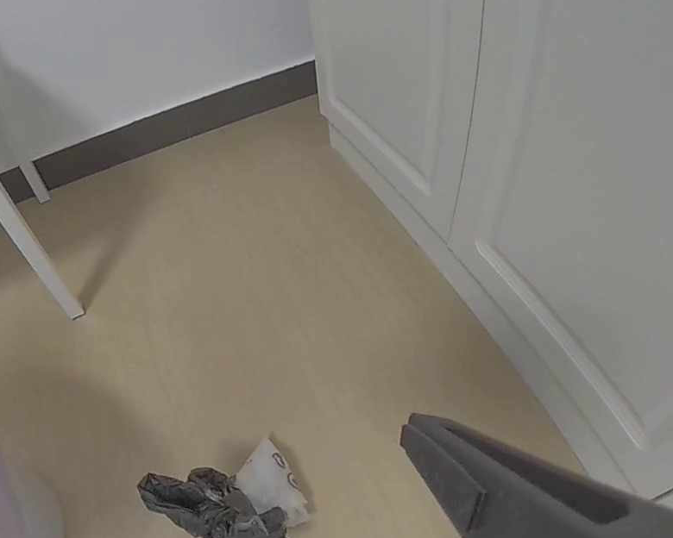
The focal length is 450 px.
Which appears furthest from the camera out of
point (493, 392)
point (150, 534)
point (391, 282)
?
point (391, 282)

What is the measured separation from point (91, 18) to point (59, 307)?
1.859ft

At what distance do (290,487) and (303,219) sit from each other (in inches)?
18.37

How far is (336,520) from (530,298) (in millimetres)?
333

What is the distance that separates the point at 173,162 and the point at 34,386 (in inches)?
22.42

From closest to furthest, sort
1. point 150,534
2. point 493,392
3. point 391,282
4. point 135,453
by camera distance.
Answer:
point 150,534 < point 135,453 < point 493,392 < point 391,282

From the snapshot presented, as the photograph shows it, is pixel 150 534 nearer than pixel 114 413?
Yes

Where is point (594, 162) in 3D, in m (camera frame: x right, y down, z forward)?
(0.224, -0.081, 0.369)

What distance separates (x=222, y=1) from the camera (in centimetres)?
80.3

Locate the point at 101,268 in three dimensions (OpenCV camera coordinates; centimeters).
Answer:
(-42.2, 0.8, 73.8)

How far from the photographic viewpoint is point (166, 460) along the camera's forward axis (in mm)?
539

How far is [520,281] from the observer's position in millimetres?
535

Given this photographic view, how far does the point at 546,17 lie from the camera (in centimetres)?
33.7

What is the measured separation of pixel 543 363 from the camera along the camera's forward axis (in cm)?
56.0

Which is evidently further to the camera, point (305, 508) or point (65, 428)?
point (65, 428)

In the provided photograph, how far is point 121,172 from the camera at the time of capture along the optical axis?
2.997 ft

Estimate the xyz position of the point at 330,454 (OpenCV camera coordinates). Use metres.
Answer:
(0.000, 0.232, 0.560)

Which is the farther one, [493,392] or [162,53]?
[162,53]

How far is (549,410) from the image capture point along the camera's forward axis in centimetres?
58.4

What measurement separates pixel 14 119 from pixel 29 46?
0.170 m

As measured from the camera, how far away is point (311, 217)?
0.815 m

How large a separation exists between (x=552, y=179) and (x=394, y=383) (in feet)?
1.082

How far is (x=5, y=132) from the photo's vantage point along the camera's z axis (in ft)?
2.287
